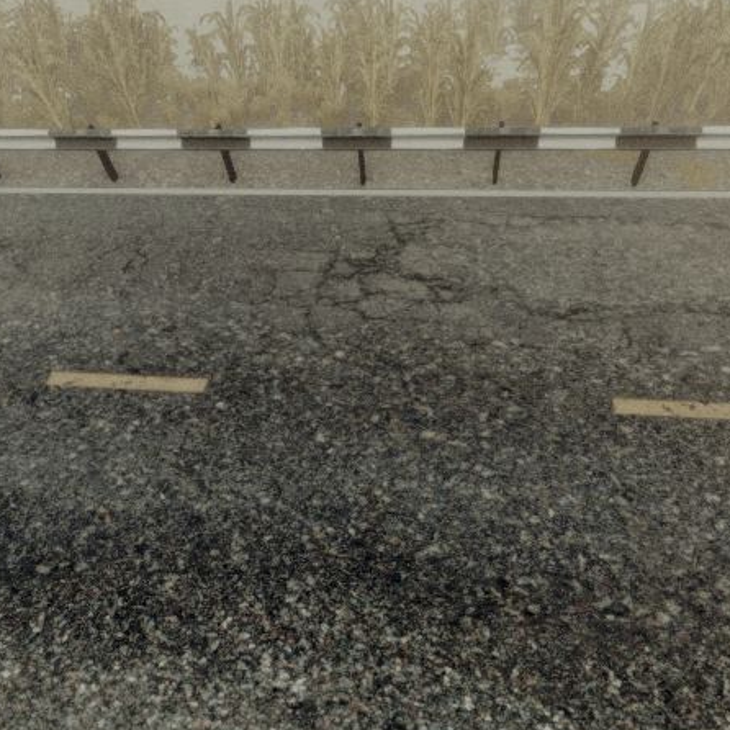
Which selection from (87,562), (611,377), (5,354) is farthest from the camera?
(5,354)

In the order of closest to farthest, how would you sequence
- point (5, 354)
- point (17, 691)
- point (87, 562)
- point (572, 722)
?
1. point (572, 722)
2. point (17, 691)
3. point (87, 562)
4. point (5, 354)

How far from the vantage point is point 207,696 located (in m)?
3.80

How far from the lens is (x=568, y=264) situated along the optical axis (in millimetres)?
6292

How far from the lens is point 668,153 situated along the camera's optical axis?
7.99 m

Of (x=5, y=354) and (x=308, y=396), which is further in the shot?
(x=5, y=354)

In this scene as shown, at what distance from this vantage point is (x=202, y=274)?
666 centimetres

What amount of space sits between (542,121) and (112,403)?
7.58m

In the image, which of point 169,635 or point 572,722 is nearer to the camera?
point 572,722

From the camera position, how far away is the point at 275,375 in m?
5.52

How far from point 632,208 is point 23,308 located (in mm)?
7844

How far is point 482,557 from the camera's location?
4.21 m

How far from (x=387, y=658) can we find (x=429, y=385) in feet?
8.20

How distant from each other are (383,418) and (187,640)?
249cm

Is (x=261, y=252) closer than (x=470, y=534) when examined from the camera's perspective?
No

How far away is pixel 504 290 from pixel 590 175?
3.06 meters

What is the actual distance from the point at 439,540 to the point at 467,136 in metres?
5.30

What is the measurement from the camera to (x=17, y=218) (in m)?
7.81

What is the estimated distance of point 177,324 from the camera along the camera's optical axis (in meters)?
6.11

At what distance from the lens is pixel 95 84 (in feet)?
33.7

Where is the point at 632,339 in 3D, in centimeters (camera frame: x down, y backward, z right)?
(-26, -546, 282)

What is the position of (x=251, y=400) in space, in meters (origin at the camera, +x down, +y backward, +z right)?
(0.37, -5.35, -1.15)

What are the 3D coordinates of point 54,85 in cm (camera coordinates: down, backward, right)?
(-461, -891, -512)
